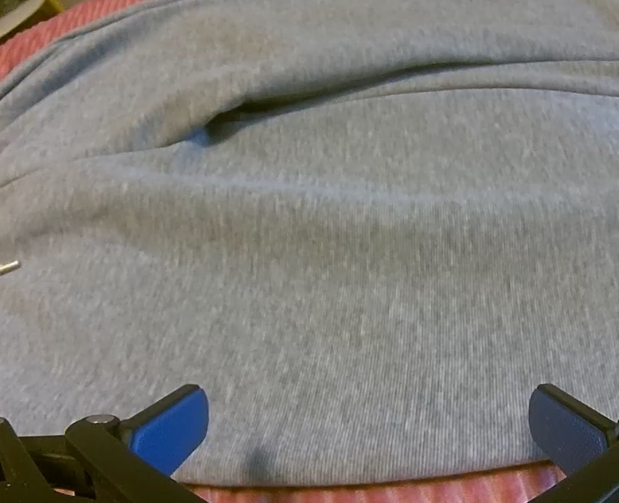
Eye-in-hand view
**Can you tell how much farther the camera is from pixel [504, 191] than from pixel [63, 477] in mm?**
161mm

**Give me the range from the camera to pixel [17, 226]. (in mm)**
317mm

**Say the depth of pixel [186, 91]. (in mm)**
335mm

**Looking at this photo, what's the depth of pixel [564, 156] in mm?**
259mm

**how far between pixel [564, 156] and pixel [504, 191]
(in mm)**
49mm

